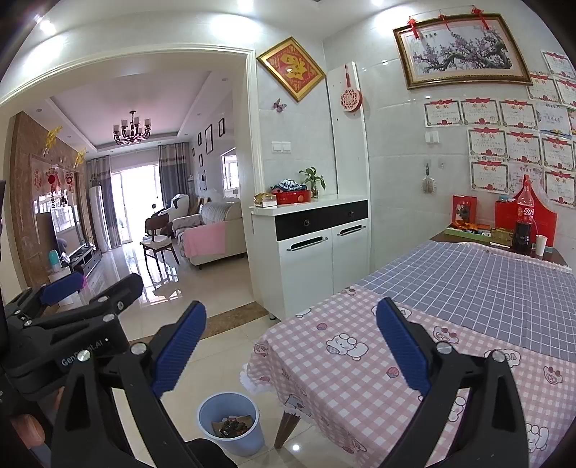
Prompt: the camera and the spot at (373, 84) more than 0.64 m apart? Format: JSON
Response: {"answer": true}

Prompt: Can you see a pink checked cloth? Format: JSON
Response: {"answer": true}

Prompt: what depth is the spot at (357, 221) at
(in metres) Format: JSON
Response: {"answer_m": 1.67}

